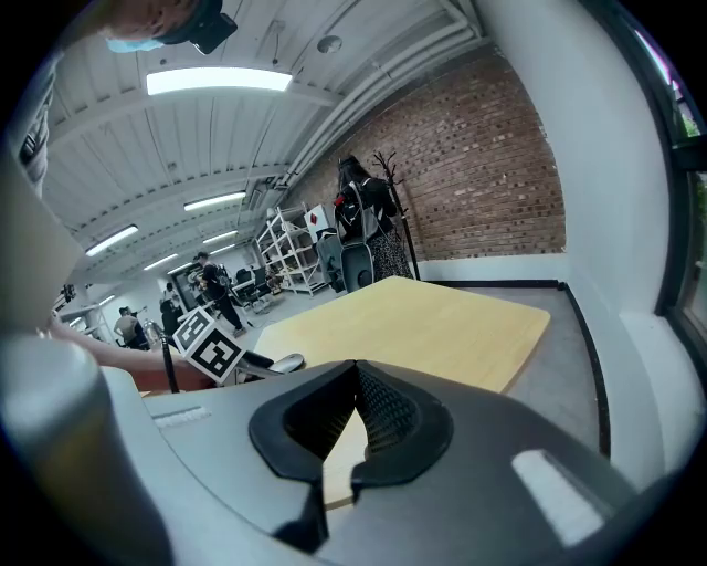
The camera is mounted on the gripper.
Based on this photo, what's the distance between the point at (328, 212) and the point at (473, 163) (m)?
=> Just about 1.87 m.
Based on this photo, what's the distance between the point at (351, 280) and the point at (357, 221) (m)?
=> Just about 0.45 m.
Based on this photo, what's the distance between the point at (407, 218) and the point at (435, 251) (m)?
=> Just about 0.56 m.
